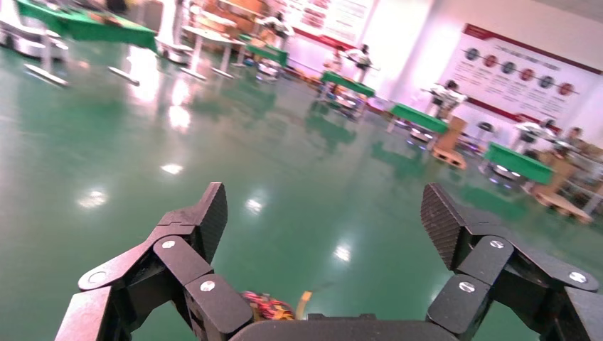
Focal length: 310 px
need distance the surface at column 531, row 97 to the surface at column 299, row 101
Answer in centimetres. Just the number. Answer: 568
Need the closer of the surface at column 361, row 175 and the surface at column 531, row 97 to the camera. Answer: surface at column 361, row 175
Please determine how far apart the surface at column 333, row 52 and the surface at column 52, row 195 are. Answer in centimetres. Just the number. Answer: 728
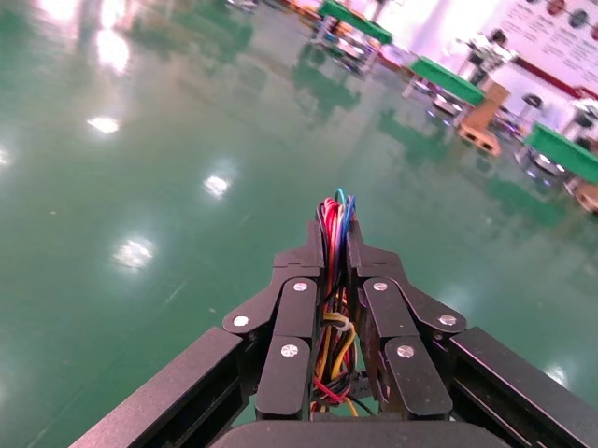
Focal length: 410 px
need distance the surface at column 64, row 55 to the surface at column 389, row 160
Answer in centimetres. Just the number. Answer: 248
Need the closer of the surface at column 432, row 130 and the surface at column 64, row 55 to the camera. Answer: surface at column 64, row 55
Please determine how far apart the surface at column 412, row 280 and the surface at column 215, row 150 are. Answer in centimetres. Just the number. Answer: 135
